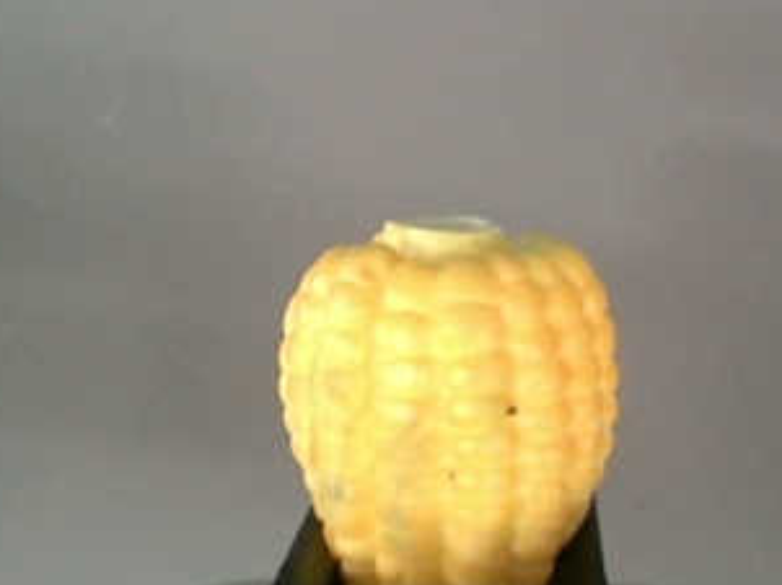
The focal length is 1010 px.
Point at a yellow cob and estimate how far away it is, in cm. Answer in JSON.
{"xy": [449, 374], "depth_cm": 12.4}
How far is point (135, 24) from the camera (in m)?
0.395
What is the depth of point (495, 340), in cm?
12.6
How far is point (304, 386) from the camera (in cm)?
13.2
